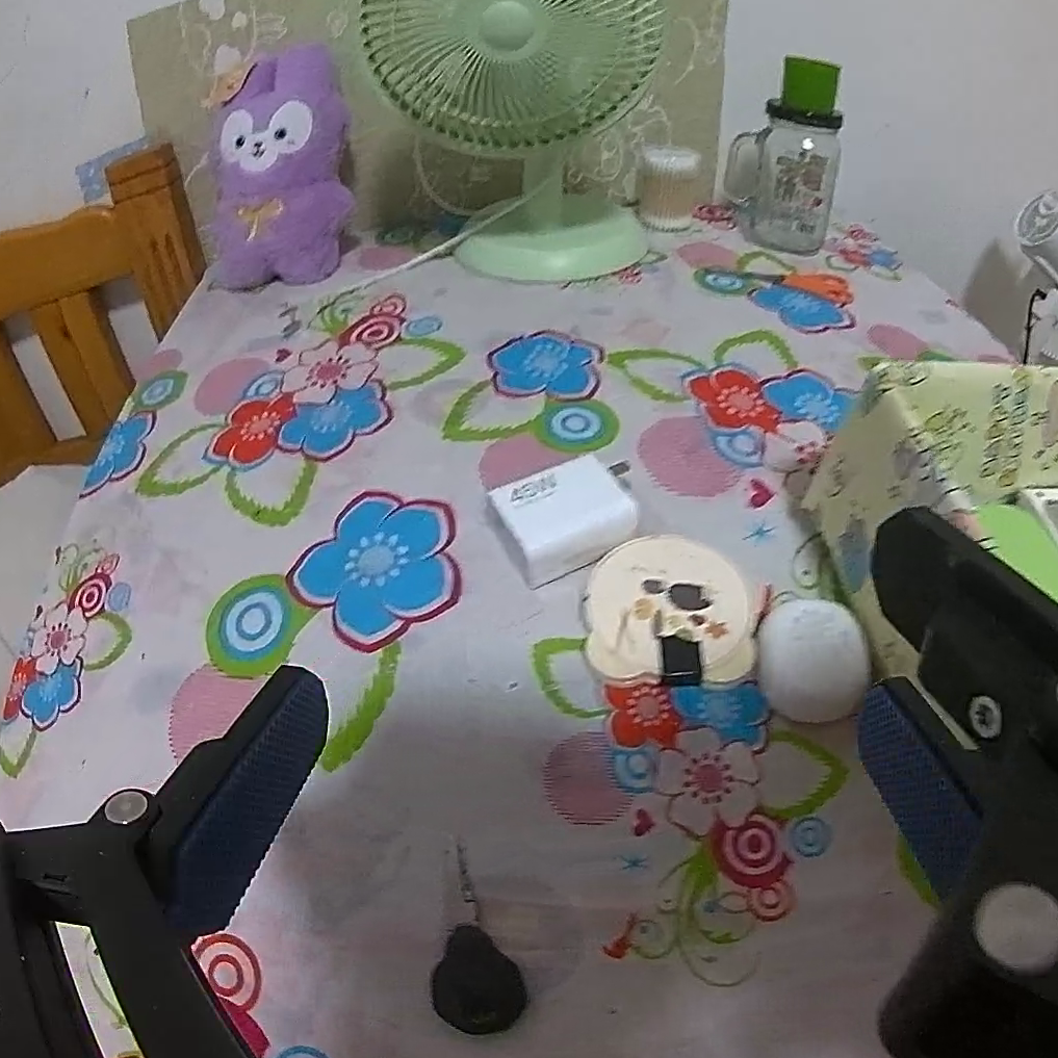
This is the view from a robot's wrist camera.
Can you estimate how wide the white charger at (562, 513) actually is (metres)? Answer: Approximately 0.058 metres.
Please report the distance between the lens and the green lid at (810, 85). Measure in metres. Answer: The camera is 0.449 metres from the green lid at (810, 85).
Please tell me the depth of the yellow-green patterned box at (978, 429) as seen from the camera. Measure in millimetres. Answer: I'd say 260 millimetres.
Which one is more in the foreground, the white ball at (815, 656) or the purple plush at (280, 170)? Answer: That's the white ball.
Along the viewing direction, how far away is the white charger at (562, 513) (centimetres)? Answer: Its depth is about 28.1 centimetres.
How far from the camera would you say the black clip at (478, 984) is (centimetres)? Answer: Close to 15.8 centimetres.
